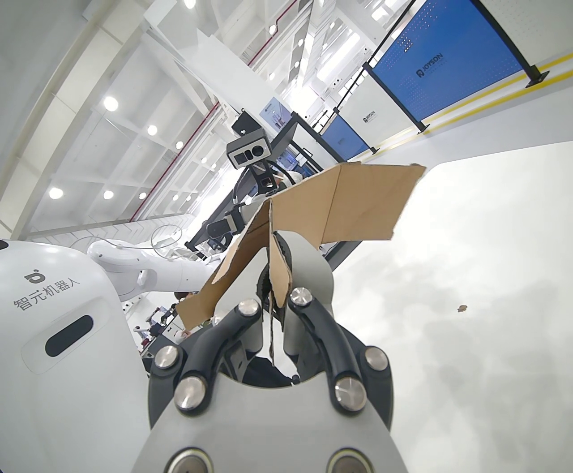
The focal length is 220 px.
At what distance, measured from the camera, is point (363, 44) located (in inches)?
185.47

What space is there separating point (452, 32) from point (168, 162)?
5.365 m

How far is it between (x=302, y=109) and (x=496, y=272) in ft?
21.904

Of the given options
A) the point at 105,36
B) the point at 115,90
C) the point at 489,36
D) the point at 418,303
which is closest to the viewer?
the point at 418,303

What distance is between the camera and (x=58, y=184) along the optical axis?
10.554 ft

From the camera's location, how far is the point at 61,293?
0.259 metres

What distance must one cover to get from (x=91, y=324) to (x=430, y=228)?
625mm

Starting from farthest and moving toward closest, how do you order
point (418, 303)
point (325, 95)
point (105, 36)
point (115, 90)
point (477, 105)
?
point (325, 95) → point (115, 90) → point (105, 36) → point (477, 105) → point (418, 303)

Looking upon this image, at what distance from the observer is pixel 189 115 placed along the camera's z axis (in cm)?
475.1

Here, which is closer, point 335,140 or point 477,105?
point 477,105

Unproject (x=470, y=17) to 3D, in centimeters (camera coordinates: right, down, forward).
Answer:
(122.2, -140.9, 119.6)

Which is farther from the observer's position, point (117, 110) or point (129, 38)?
point (117, 110)

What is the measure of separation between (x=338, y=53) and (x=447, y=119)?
5071mm

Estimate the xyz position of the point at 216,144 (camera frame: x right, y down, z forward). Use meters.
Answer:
(-1.670, -2.335, 5.585)

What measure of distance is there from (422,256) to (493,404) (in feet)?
0.876

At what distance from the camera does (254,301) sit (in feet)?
0.272

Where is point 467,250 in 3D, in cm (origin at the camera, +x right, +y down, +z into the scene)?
(32.0, 2.4, 36.2)

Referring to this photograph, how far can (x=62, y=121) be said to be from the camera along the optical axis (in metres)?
2.527

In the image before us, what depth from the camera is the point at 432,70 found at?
1665 millimetres

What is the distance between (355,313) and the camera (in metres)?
0.476

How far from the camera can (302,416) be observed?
0.054m

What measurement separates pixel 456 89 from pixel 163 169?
5475 mm

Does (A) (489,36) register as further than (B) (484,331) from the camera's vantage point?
Yes
